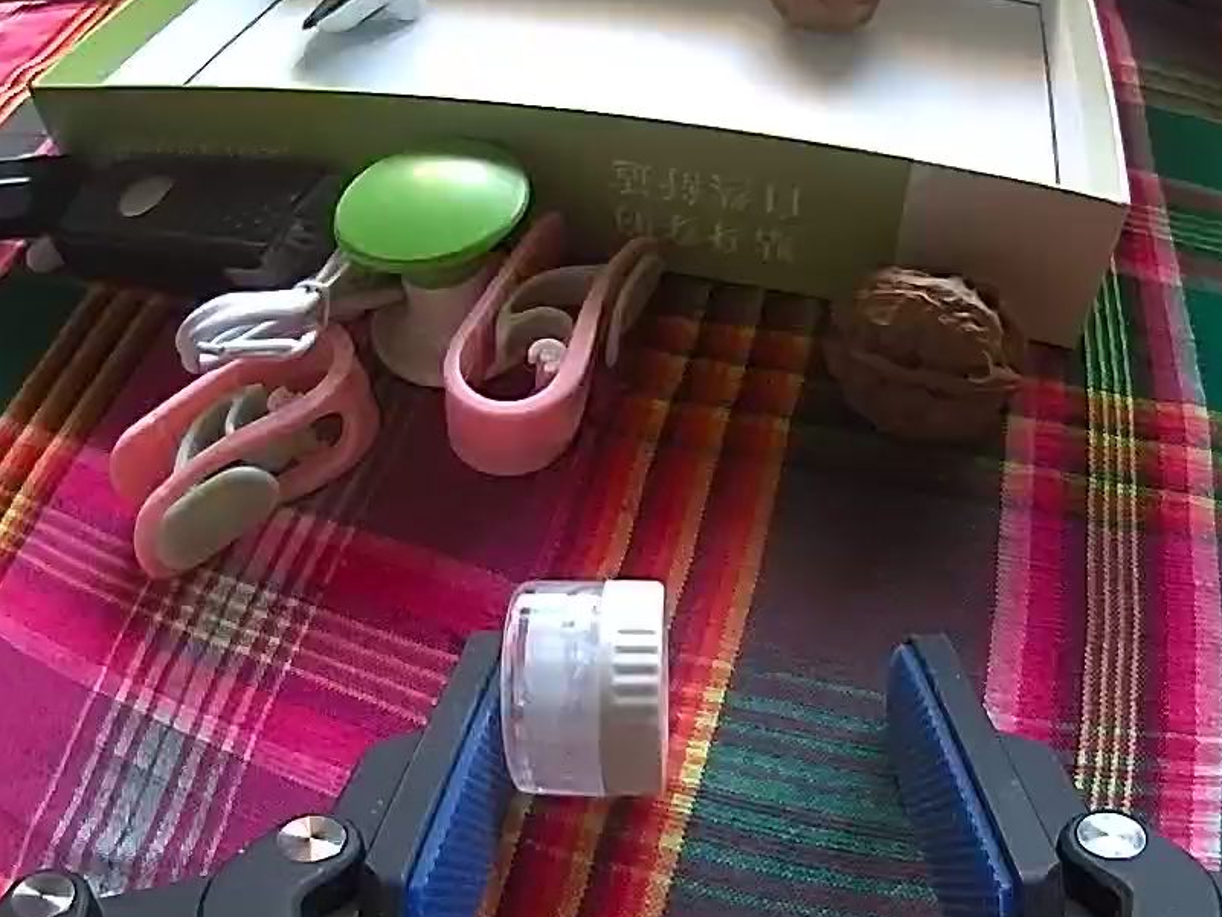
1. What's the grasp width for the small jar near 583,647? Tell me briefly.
The estimated width of the small jar near 583,647 is 1.8cm.
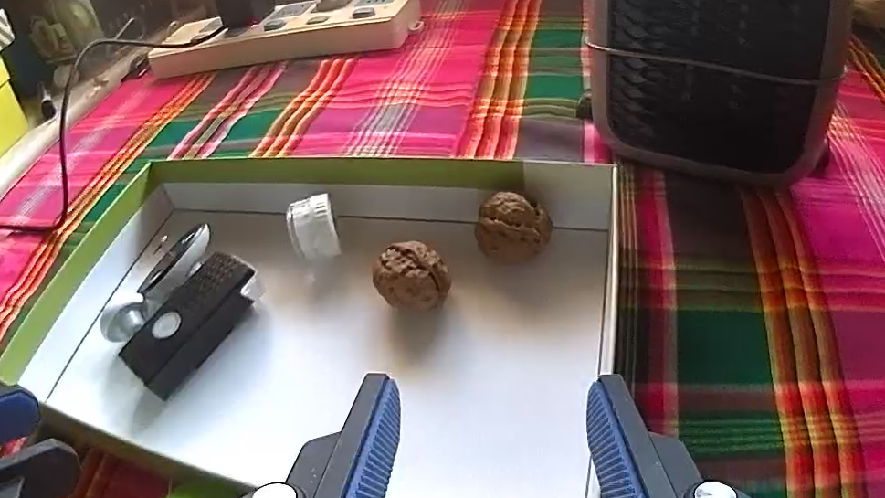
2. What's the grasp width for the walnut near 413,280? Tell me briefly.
The estimated width of the walnut near 413,280 is 2.8cm.
